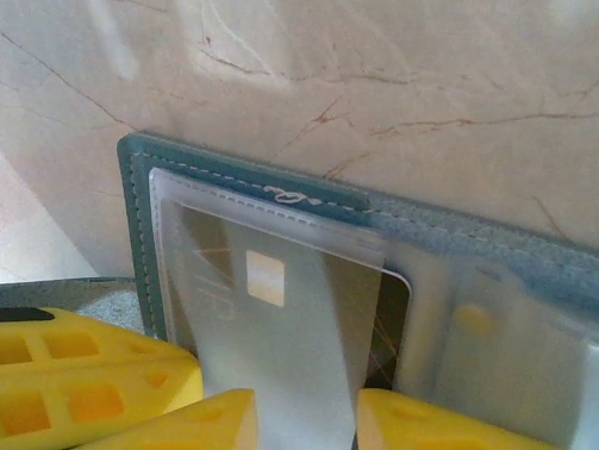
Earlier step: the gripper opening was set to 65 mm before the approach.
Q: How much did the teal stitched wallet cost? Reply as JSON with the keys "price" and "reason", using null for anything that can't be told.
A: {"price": null, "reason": "The photo does not show what the wallet cost."}
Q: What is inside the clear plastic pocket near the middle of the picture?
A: A chip card marked VIP
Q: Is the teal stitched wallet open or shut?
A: The wallet is open, with its clear inner pockets showing.
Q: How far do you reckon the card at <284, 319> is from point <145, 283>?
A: 4.1 cm.
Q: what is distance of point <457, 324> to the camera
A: 7.3 cm.
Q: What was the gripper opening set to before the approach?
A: The gripper opening was set to 65 mm.
